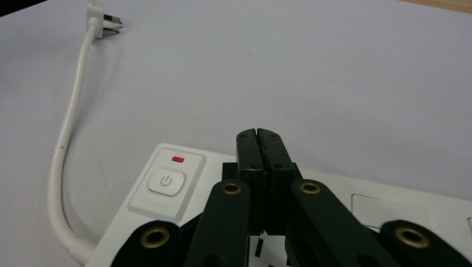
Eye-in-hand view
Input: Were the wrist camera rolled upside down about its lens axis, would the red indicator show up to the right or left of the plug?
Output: left
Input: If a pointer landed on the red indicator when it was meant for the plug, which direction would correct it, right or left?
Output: left
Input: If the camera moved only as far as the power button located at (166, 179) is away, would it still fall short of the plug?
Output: yes
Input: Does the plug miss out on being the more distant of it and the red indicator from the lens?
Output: no
